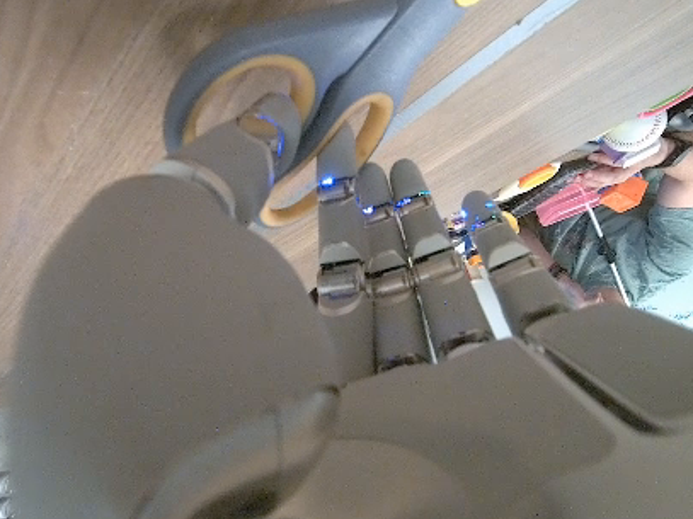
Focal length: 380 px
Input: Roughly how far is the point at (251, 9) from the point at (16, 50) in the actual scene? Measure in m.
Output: 0.077 m
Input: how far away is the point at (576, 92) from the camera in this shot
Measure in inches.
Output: 12.1 in
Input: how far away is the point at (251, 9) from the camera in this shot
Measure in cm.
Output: 13.4 cm
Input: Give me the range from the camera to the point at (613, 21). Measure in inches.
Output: 9.4 in
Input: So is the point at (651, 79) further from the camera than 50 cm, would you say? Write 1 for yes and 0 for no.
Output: 0
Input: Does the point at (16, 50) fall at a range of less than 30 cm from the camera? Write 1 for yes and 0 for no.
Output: 1
